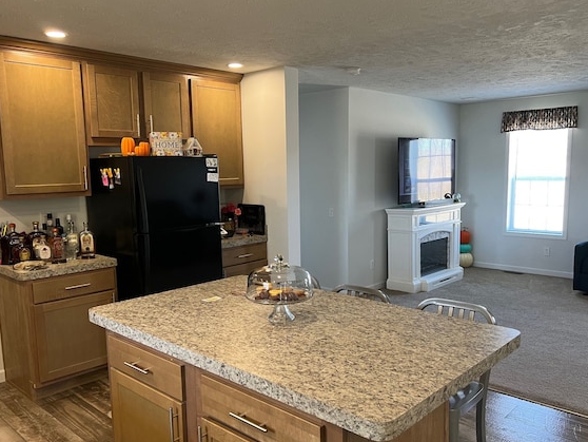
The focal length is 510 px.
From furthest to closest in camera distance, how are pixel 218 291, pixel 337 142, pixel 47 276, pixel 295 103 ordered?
pixel 337 142, pixel 295 103, pixel 47 276, pixel 218 291

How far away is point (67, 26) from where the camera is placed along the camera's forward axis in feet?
9.97

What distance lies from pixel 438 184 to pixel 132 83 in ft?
14.4

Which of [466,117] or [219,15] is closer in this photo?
[219,15]

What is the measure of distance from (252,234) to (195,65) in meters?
1.53

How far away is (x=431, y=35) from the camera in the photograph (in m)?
3.37

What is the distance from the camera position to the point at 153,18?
2.88 m

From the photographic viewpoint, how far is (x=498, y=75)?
16.5ft

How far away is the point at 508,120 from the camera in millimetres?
7027

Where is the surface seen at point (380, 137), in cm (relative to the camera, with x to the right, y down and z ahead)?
(106, -101, 618)

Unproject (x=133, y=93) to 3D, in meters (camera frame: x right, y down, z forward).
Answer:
(-1.23, -0.97, 3.91)

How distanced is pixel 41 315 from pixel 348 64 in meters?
3.03

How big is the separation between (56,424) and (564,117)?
21.5 ft

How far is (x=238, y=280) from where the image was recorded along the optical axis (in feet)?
9.30

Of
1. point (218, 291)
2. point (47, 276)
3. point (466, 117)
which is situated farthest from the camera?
point (466, 117)

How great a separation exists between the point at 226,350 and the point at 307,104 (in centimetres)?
482

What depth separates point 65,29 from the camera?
3.08 m

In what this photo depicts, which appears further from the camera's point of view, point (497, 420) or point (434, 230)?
point (434, 230)

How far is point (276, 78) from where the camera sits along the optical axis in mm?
4374

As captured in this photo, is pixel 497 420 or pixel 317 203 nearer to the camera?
pixel 497 420

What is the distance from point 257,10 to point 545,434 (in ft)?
9.32

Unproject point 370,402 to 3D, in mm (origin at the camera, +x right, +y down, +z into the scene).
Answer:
(197, 467, 1293)

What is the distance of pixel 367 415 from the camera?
1225 mm
